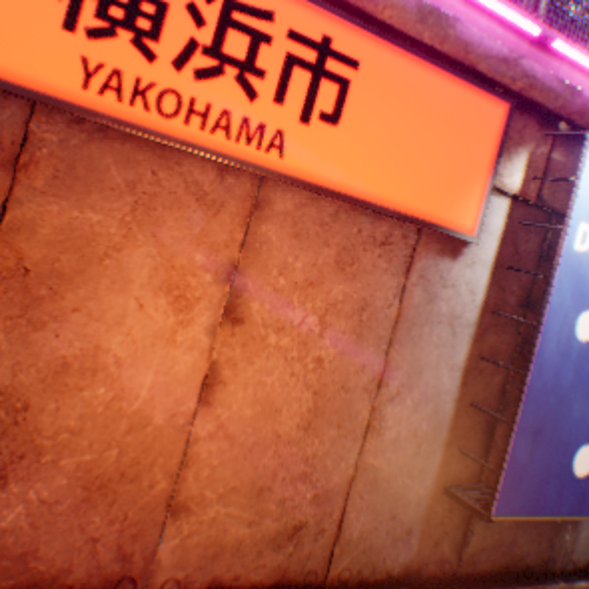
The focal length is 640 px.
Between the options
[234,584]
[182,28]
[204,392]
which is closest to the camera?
[182,28]

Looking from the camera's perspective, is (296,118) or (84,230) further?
(296,118)

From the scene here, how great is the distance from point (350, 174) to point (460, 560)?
16.7ft

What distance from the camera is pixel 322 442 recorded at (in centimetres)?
676

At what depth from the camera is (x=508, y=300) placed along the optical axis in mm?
7762

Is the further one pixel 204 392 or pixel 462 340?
pixel 462 340

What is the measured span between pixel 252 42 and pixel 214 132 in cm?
85

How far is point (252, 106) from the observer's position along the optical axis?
5393 mm

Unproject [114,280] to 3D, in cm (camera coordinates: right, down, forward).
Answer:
(-149, -14, 530)

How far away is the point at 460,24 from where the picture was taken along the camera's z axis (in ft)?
20.5

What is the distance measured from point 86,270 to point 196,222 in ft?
3.28

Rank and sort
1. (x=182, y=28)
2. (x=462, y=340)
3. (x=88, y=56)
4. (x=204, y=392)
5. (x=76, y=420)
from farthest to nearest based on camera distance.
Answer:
(x=462, y=340)
(x=204, y=392)
(x=76, y=420)
(x=182, y=28)
(x=88, y=56)

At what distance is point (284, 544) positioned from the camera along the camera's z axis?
6.80 m

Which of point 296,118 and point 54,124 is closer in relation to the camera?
point 54,124

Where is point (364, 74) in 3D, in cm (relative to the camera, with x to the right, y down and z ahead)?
(67, -211, 589)

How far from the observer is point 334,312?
6496 millimetres

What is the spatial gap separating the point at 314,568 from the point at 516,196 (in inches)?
184

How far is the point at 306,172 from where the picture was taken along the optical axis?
19.0 ft

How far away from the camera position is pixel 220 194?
5.58m

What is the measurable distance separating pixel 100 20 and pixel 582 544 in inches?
363

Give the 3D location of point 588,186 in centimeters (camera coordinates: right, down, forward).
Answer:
(327, -123, 704)

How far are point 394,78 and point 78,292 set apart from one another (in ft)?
11.6

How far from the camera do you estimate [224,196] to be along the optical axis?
560 centimetres
